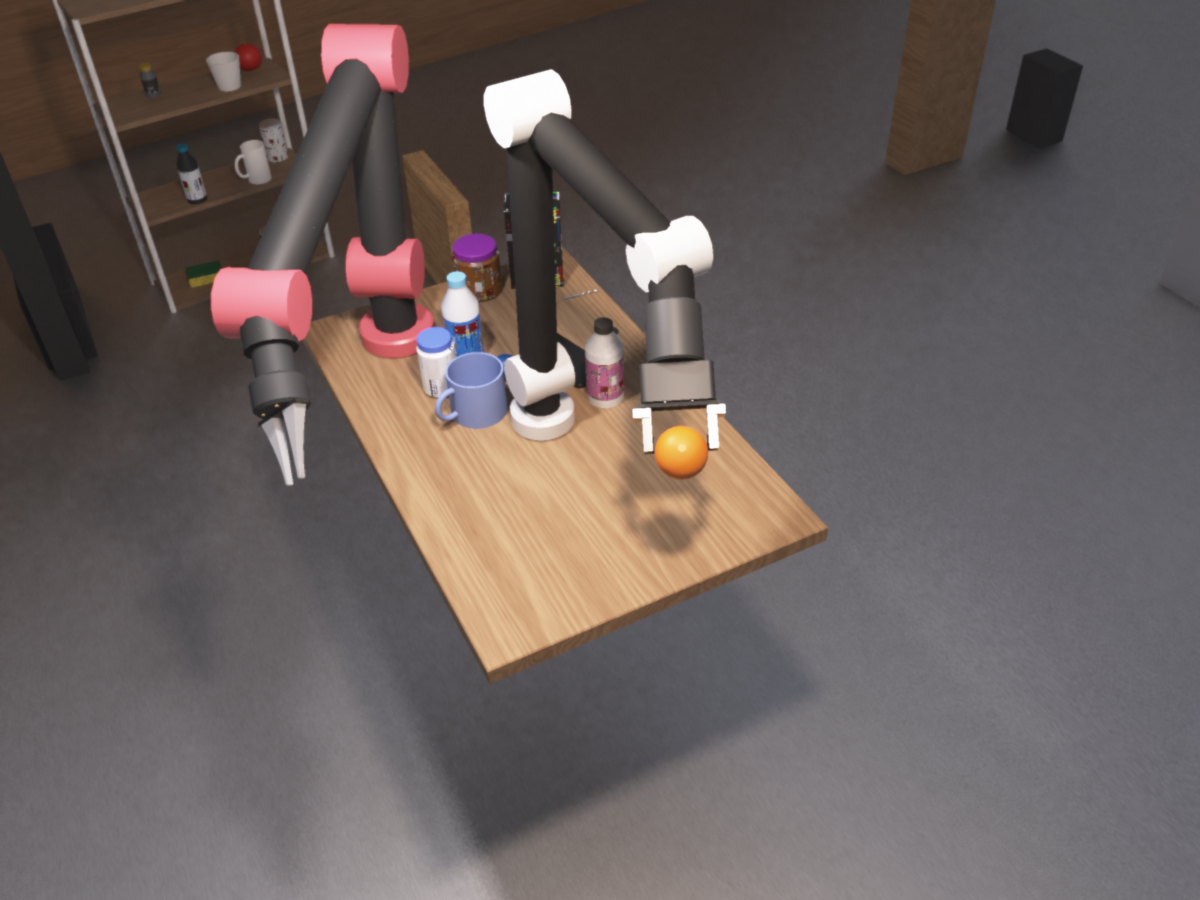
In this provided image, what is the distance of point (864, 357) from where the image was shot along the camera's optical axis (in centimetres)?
321.1

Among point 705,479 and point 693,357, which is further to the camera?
point 705,479

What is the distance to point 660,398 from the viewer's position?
1.389 m

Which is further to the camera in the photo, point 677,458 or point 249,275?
point 249,275

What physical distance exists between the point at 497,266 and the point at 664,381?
28.83 inches

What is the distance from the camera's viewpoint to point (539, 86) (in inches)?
54.70

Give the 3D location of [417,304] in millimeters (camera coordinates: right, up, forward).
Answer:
(-325, 259, 1991)

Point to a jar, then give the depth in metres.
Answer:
(478,264), 1.998 metres

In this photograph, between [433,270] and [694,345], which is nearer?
[694,345]

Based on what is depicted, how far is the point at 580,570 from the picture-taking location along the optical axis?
1557mm

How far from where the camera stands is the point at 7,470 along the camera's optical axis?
294.2 cm

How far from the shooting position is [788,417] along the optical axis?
3022 mm

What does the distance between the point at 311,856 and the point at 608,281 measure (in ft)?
6.603

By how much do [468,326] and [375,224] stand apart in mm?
221

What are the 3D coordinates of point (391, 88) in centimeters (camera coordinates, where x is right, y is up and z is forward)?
(-31.9, 55.4, 171.0)

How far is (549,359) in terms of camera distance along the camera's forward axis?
168.2 cm

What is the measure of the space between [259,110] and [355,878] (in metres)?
3.388

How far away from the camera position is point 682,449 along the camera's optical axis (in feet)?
4.445
